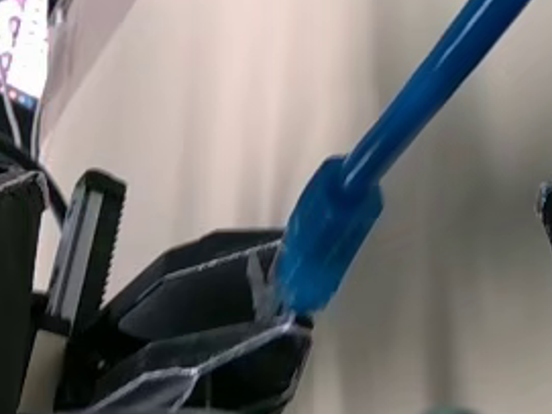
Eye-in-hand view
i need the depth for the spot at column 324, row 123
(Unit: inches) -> 10.6 in.
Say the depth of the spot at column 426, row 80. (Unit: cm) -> 8.2 cm.
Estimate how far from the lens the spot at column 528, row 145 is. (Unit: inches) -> 7.1 in.
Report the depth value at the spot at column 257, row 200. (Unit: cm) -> 30.8 cm.
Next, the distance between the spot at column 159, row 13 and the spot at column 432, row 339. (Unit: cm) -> 33.9 cm.
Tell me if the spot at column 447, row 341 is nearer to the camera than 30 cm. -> Yes.
